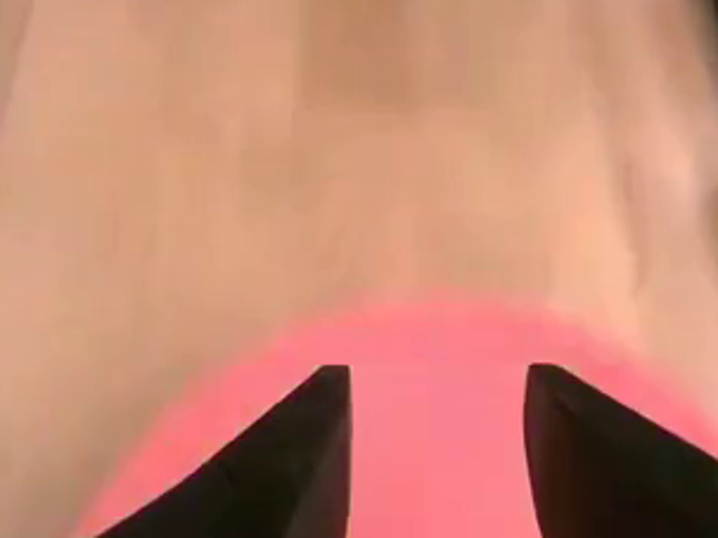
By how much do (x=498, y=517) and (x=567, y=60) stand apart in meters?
0.231

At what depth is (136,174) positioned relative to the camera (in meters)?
0.251

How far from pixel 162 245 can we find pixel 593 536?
0.189 metres

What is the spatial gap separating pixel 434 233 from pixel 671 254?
120 millimetres

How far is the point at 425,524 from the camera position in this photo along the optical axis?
232 millimetres

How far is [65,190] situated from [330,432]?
180mm

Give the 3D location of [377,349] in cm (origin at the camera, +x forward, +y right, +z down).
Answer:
(25.5, 0.6, 2.7)

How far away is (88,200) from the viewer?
0.240m

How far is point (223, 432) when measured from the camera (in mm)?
222

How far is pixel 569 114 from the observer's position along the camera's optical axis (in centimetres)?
35.5

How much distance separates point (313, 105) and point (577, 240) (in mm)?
121

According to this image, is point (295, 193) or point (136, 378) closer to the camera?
point (136, 378)

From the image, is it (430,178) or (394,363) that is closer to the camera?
(394,363)

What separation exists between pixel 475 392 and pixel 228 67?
5.90 inches

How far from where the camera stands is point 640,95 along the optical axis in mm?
385

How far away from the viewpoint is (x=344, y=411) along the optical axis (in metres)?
0.096

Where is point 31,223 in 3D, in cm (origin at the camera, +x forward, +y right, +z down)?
(22.9, -9.8, -1.3)

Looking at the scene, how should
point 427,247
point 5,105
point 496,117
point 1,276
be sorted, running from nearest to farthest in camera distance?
point 1,276
point 5,105
point 427,247
point 496,117

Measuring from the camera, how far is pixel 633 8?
422mm

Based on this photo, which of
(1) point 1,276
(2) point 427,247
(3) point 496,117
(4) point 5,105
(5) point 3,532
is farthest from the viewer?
(3) point 496,117

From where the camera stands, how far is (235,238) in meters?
0.255

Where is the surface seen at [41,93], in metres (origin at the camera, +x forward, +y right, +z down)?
(0.251, -0.104, -0.058)

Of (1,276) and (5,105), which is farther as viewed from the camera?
(5,105)
